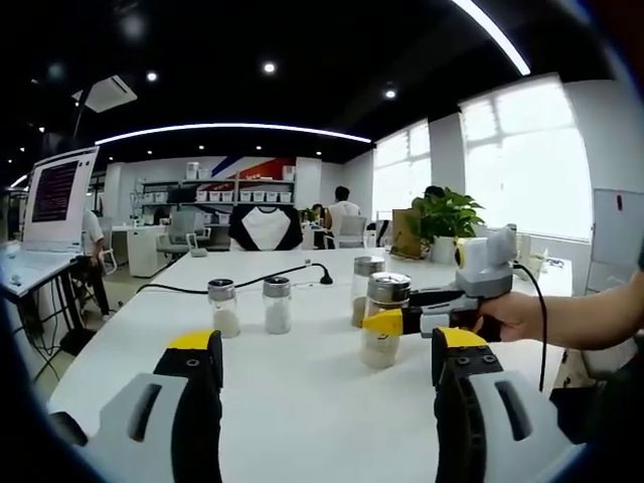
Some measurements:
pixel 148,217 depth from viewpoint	151.9 inches
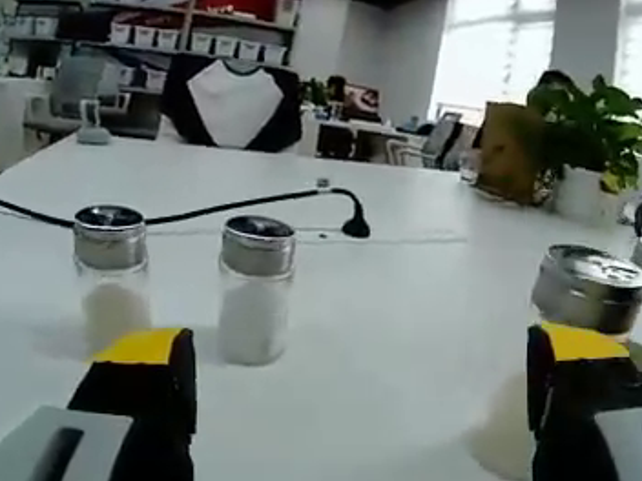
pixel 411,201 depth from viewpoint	28.7 inches
